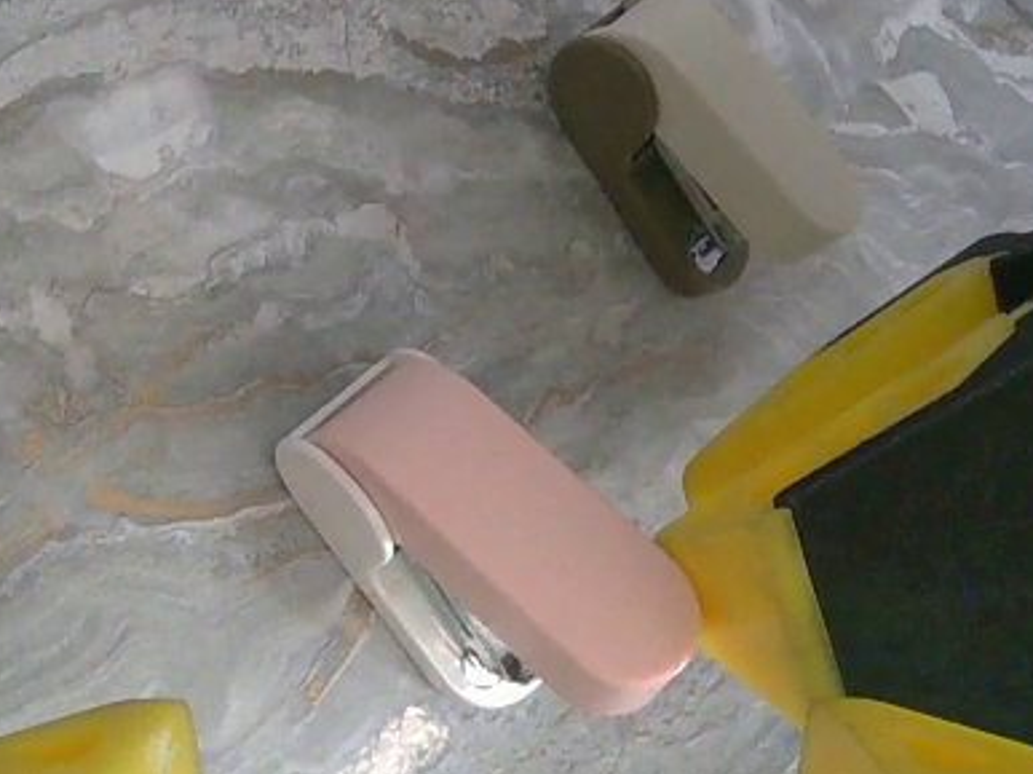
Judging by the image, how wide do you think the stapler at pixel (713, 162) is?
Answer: 4.2 centimetres
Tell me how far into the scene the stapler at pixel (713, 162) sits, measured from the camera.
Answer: 21.1 centimetres
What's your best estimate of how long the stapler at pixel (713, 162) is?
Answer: 6.0 centimetres
